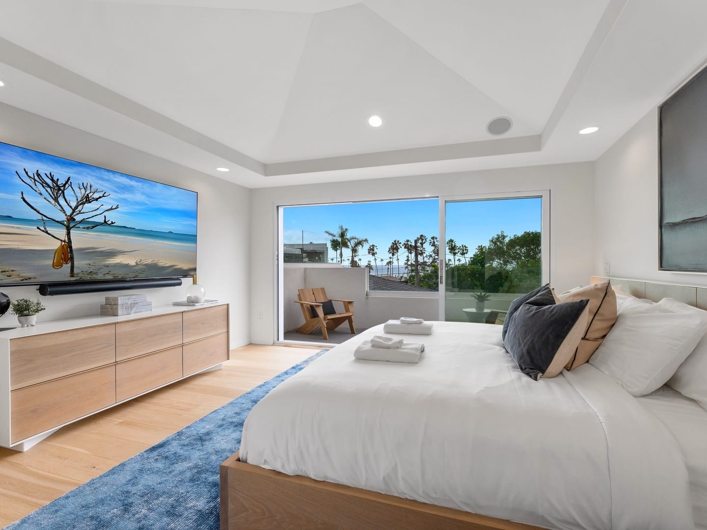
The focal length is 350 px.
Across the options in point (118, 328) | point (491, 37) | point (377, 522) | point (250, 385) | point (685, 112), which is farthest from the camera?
point (250, 385)

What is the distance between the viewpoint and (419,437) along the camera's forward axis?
1220mm

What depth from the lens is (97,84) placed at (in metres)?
2.53

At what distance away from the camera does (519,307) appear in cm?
209

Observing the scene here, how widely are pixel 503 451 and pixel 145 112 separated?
130 inches

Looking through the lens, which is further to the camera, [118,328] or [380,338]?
[118,328]

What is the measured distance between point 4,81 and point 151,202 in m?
1.38

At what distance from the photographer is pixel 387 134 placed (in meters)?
3.56

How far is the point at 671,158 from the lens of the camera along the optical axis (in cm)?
206

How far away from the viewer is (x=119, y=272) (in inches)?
126

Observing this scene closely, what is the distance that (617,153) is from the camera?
2.94m

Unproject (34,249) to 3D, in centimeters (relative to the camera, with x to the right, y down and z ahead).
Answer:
(-225, -11, 260)

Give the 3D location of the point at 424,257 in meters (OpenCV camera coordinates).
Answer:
(1.62, -0.16, 7.82)

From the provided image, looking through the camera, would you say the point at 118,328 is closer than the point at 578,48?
No

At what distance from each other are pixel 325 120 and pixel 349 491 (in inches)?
126

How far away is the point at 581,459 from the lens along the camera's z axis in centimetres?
104

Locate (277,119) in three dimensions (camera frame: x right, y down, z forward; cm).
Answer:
(-76, -149, 362)

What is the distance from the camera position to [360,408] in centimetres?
134

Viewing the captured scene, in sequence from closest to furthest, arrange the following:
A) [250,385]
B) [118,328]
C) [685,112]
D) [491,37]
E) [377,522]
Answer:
[377,522], [685,112], [491,37], [118,328], [250,385]

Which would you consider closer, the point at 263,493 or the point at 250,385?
the point at 263,493

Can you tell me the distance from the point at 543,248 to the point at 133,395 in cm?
414

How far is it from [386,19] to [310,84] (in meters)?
1.01

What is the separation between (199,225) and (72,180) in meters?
1.40
